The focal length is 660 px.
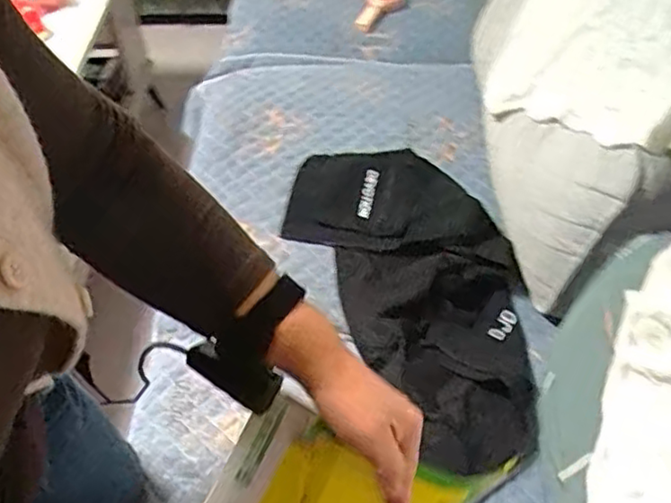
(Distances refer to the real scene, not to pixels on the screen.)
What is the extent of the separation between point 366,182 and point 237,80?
1.531 feet

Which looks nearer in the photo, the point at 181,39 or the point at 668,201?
the point at 668,201

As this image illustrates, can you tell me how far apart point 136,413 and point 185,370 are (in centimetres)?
9.3

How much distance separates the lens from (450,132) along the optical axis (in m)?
1.33

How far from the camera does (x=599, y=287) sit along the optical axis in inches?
36.80

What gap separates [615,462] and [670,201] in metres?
0.36

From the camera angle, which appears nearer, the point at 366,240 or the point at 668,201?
the point at 668,201

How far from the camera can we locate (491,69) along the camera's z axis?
51.35 inches

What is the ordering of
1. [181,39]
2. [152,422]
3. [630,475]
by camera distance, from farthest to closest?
[181,39]
[152,422]
[630,475]

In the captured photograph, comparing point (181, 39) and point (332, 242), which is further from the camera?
point (181, 39)

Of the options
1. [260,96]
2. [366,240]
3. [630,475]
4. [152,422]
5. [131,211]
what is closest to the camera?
[131,211]

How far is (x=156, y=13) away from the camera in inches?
82.26

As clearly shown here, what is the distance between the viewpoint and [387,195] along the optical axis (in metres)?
1.19

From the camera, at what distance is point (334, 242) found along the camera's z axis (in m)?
1.17

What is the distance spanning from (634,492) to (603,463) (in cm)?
5.8

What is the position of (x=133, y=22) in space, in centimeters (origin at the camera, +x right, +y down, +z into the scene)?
(-59.9, -67.8, 196.8)

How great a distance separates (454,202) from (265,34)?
0.79 meters

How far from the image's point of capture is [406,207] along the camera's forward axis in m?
1.18

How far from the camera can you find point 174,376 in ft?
3.32

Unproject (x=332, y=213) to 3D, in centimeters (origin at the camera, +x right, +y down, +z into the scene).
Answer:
(-0.5, -6.9, 120.2)

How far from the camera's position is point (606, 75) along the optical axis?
96.4 centimetres

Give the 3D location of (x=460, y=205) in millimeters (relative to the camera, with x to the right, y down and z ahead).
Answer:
(218, -81, 1157)

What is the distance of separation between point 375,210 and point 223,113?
46.9 centimetres
